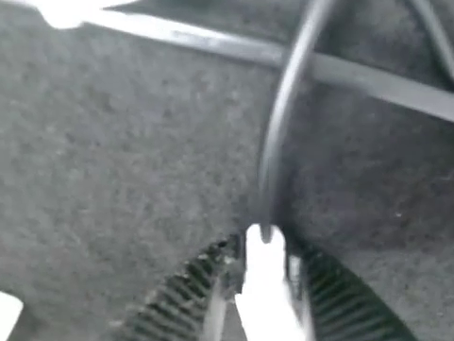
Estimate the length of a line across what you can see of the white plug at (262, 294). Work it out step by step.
Real size: about 1.6 cm
Endpoints: (235, 300), (290, 289)
Size in the image = sqrt((290 - 235)^2 + (300 - 289)^2) = 56 px
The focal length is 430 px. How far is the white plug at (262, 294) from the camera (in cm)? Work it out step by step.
Distance = focal length * real size / size in the image = 430 * 1.6 / 56 = 12.3 cm
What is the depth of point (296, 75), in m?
0.083
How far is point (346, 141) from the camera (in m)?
0.098
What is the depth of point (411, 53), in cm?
8.4
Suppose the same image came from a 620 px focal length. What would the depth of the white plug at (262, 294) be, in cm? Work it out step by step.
Distance = focal length * real size / size in the image = 620 * 1.6 / 56 = 17.7 cm
